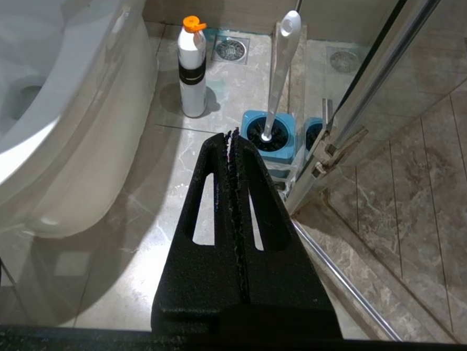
**Question:** open gripper how much for the white cleaner bottle (centimeters)?
**Answer:** Around 5.4 cm.

**Question:** The floor drain seen at x=345, y=62 is how far from the camera (centimeters)?
**Answer:** Around 85.6 cm.

**Question:** Can you measure the floor drain seen at x=345, y=62 to the white cleaner bottle seen at x=190, y=37 (centimeters)?
**Answer:** Around 46.3 cm.

